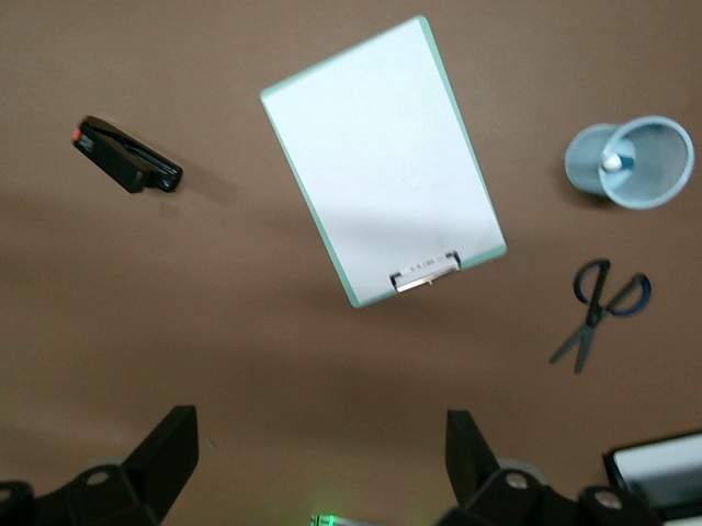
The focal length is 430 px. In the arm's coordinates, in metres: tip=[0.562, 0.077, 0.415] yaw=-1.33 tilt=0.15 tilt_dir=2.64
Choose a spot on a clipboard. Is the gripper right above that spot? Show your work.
Clipboard: pixel (369, 126)
Where the gripper would land: (372, 240)
Offset right in the picture ≈ -0.004 m
Offset up in the picture ≈ 0.146 m
Picture right, in the arm's axes = (cos(yaw), sin(yaw)) = (cos(-1.33), sin(-1.33)) = (0.238, -0.971)
Picture up, in the arm's axes = (-sin(yaw), cos(yaw)) = (0.971, 0.238)
Move = offset right · picture right + offset up · picture up = -0.004 · (0.238, -0.971) + 0.146 · (0.971, 0.238) = (0.141, 0.039) m
Goal = tip + move = (0.562, 0.077) + (0.141, 0.039) = (0.703, 0.116) m
Length of the move = √(0.141² + 0.039²) = 0.146 m
Lined up (within 0.02 m)? 0.146 ≥ 0.02, so no
